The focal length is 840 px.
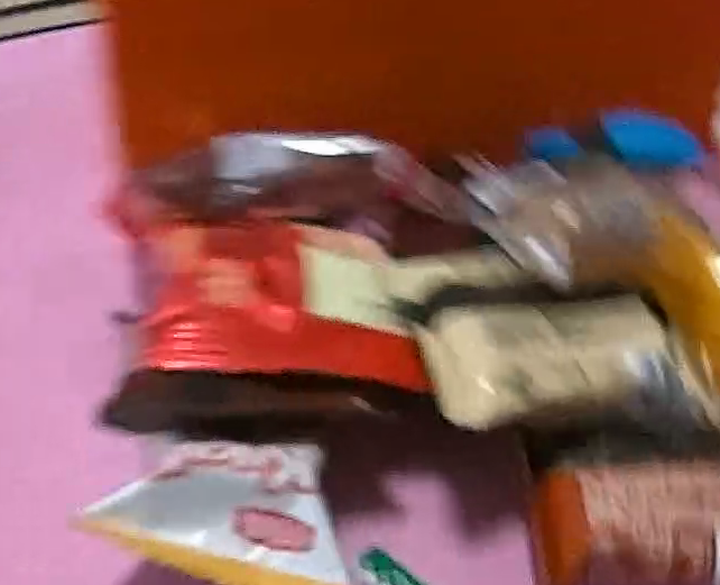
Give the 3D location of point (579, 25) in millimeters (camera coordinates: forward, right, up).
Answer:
(333, 92, 115)

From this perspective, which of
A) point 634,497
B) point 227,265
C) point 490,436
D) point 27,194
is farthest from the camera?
point 27,194

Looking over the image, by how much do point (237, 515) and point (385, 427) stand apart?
0.071 m

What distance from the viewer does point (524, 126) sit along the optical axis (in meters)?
0.358

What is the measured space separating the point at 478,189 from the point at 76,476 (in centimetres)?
15.0

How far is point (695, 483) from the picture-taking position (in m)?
0.213

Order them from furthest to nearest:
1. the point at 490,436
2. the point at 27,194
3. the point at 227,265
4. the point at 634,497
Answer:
1. the point at 27,194
2. the point at 490,436
3. the point at 227,265
4. the point at 634,497

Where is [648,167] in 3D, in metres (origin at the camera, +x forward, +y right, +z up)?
(0.295, 0.106, 0.048)

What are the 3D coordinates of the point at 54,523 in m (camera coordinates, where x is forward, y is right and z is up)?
(0.222, -0.088, -0.064)

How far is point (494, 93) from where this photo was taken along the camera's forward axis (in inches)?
13.51

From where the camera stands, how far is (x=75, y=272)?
0.315 meters

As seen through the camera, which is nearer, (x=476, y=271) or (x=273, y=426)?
(x=273, y=426)

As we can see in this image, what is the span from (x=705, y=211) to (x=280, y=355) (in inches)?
9.93

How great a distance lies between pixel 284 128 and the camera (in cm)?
32.3

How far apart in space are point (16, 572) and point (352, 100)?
8.35 inches

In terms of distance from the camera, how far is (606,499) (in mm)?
210

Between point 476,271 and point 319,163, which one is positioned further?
point 319,163

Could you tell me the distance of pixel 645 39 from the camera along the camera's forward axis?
34.8cm

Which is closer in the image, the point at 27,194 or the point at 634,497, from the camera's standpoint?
the point at 634,497

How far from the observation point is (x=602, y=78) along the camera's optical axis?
354mm

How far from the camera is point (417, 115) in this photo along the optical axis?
33.9cm

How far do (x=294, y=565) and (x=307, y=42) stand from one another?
194 mm

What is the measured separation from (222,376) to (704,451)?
136mm
